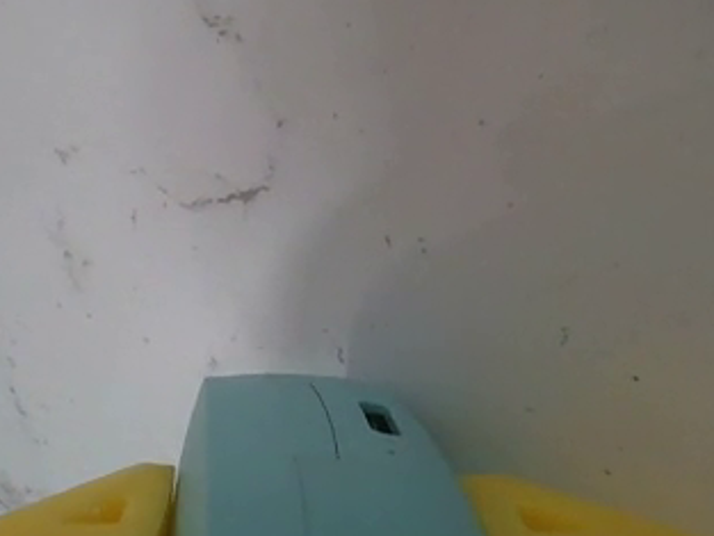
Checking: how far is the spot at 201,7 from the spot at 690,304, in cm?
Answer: 6.6
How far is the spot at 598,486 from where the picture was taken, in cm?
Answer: 9.6
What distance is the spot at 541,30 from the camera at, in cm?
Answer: 7.9
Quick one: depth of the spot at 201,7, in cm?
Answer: 10.7
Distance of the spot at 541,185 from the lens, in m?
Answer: 0.086
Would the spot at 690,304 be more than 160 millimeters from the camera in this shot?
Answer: no
